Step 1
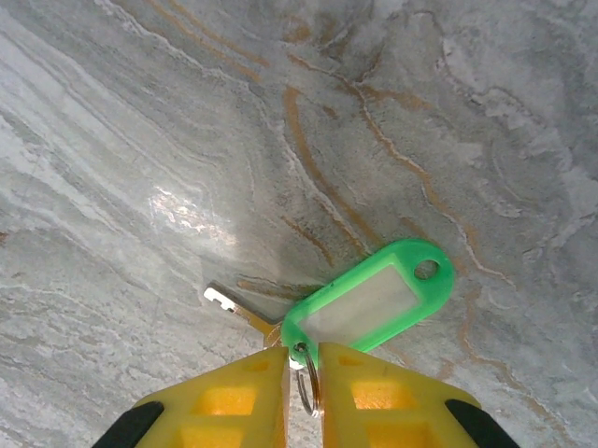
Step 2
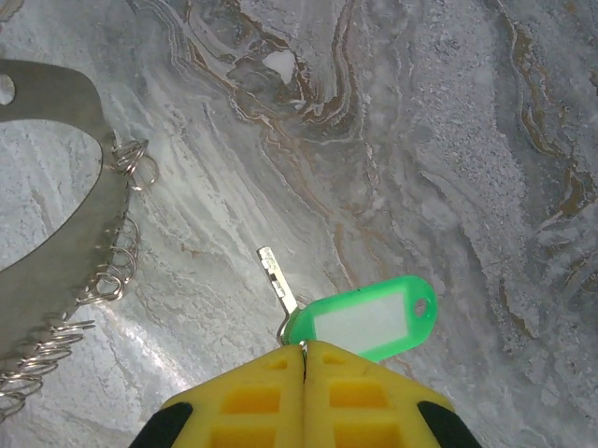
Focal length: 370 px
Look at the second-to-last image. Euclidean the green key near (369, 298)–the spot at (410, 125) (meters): 0.044
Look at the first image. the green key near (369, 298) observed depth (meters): 0.094
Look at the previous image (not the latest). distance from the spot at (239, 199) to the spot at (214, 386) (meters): 0.042
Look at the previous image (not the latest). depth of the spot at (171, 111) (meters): 0.082
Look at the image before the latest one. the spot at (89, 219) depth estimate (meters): 0.093
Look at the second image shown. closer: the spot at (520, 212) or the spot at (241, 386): spot at (241, 386)
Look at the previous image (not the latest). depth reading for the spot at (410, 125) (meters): 0.079
